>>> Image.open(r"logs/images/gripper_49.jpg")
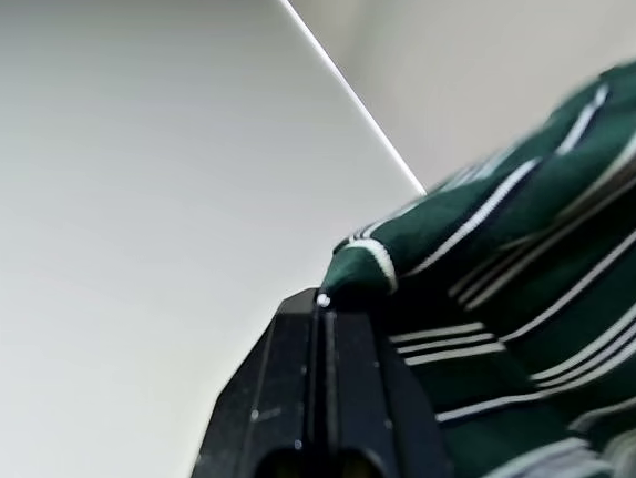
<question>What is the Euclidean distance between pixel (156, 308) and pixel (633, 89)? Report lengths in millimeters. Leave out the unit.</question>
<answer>575</answer>
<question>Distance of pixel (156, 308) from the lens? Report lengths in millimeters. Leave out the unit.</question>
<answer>529</answer>
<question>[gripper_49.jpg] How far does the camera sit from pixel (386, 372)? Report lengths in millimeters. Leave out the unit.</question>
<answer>63</answer>
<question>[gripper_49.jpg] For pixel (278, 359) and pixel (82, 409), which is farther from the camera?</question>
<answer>pixel (82, 409)</answer>
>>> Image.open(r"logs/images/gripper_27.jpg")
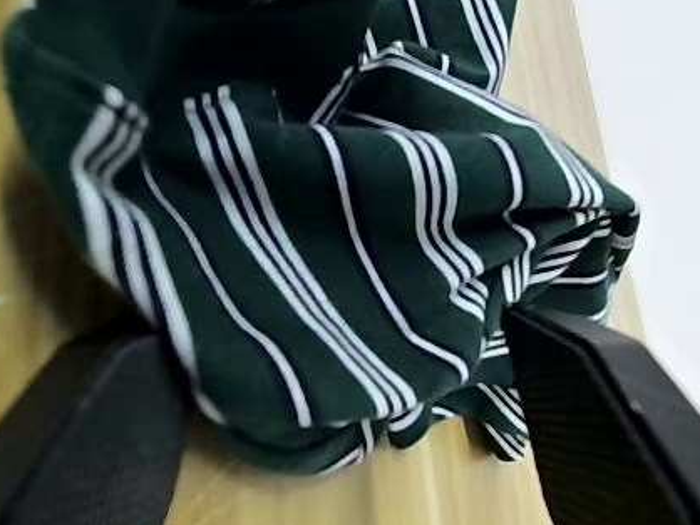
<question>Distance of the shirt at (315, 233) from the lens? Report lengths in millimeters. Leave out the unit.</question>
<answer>102</answer>
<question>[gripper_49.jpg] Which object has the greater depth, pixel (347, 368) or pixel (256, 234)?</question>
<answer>pixel (256, 234)</answer>
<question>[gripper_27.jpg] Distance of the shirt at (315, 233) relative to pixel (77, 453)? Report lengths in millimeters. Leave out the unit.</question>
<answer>59</answer>
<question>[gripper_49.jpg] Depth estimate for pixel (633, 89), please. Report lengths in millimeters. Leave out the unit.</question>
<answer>113</answer>
